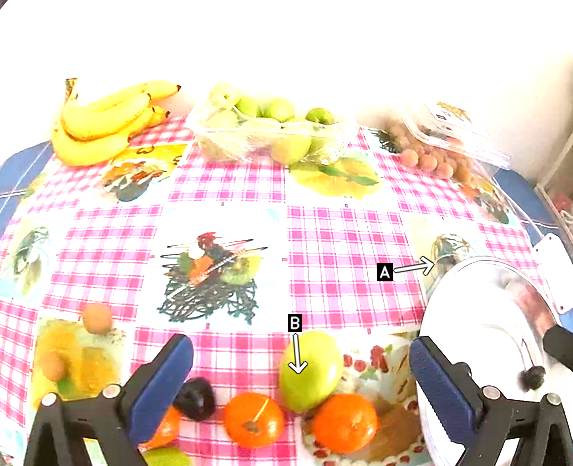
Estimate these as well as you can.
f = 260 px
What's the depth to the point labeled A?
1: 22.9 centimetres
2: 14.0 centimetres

1

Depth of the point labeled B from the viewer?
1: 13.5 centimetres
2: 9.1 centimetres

1

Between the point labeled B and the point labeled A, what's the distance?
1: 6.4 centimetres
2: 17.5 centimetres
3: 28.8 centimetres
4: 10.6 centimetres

2

